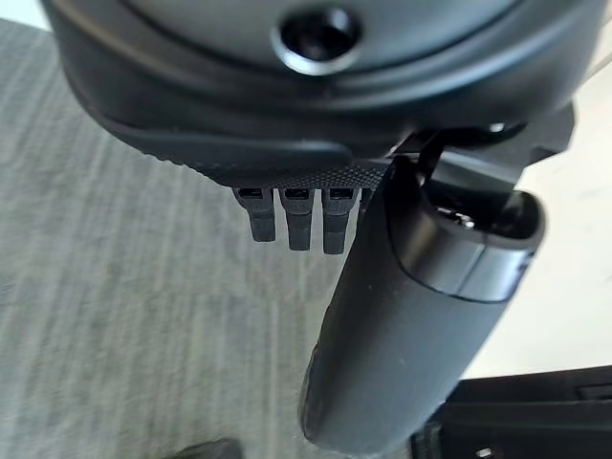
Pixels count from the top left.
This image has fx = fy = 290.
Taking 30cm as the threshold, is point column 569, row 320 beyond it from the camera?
yes
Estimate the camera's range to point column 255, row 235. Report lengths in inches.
The camera is separated from point column 255, row 235 by 7.0in.
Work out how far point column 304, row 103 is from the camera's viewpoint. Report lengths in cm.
In camera coordinates, point column 304, row 103 has a depth of 5.1cm.
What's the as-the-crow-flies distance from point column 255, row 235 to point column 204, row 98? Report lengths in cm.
Between point column 255, row 235 and point column 204, row 98, the distance is 13.2cm.
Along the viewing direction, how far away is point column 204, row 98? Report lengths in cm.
The range from the camera to point column 204, row 98 is 5.0cm.
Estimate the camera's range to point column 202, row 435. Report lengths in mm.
From the lens, point column 202, row 435 is about 492mm away.
